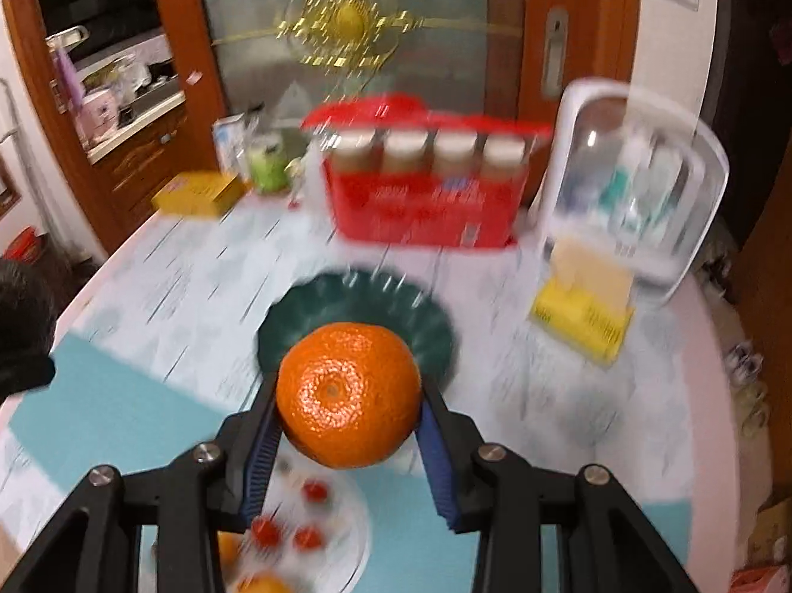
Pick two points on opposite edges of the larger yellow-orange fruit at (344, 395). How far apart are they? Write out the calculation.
Physical span ≈ 4.2 cm
Opposite edges: (276, 395), (421, 395)
Span in pixels = 421 − 276 = 145 px
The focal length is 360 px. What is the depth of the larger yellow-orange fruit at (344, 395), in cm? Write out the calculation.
Depth = focal length × physical span / span in pixels = 360 × 4.2 / 145 = 10.4 cm
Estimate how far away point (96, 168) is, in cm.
115.5
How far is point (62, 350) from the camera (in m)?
0.485
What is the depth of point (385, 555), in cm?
28.0
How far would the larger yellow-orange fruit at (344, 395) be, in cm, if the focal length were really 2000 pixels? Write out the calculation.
Depth = focal length × physical span / span in pixels = 2000 × 4.2 / 145 = 57.9 cm
